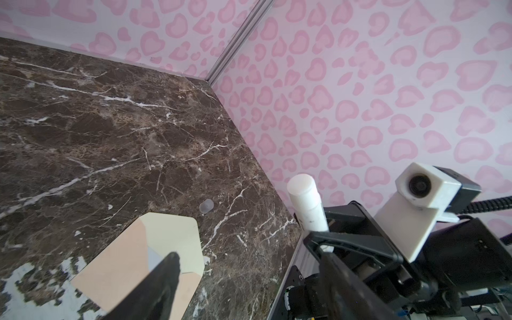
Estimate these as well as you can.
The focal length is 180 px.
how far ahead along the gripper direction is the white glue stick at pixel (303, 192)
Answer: 5.6 cm
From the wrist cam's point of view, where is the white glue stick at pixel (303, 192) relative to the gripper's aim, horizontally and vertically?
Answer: right 4.5 cm and up 0.1 cm
